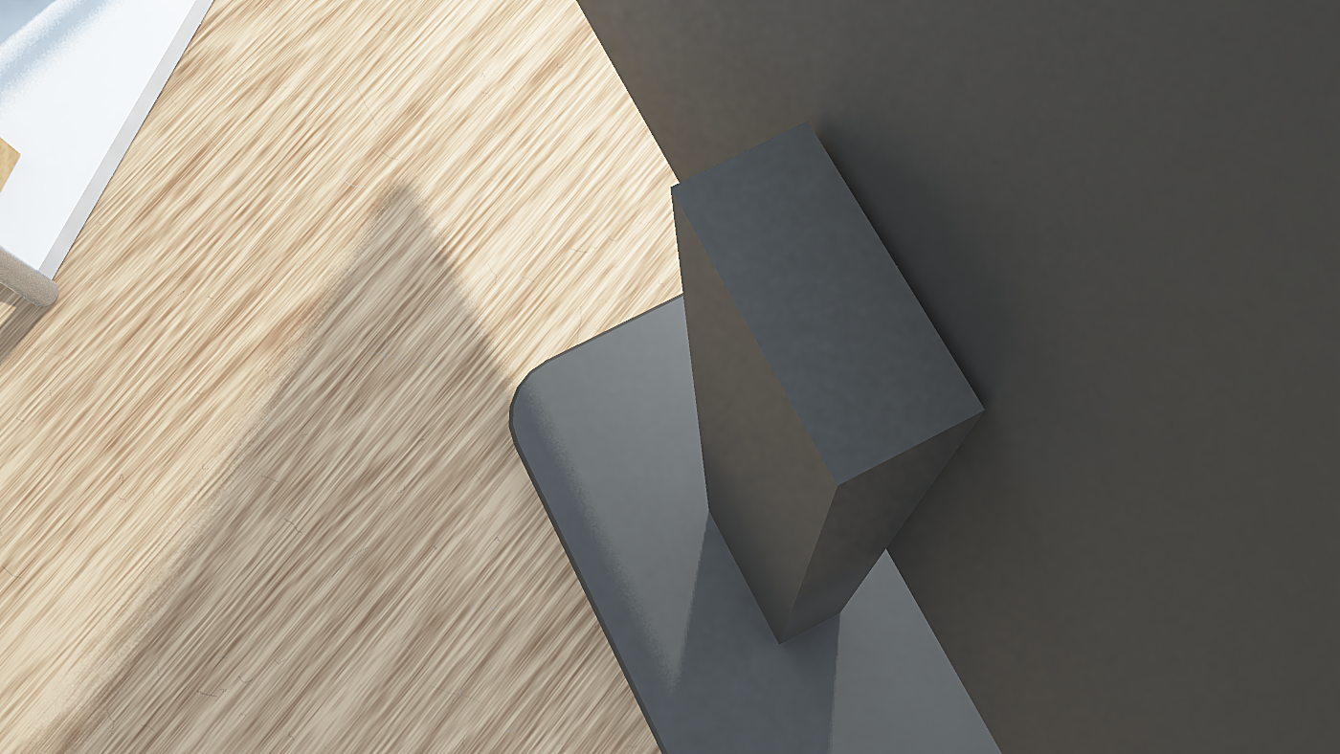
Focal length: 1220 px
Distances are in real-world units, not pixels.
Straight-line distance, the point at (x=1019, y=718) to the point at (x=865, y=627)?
17.8 centimeters.
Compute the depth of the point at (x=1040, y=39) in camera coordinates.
11.9 centimeters.
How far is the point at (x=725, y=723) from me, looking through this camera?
43.0 centimeters.
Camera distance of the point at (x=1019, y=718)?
26.0 centimeters.
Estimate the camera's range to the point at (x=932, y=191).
16.5 centimeters.
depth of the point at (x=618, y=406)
46.7 centimeters.
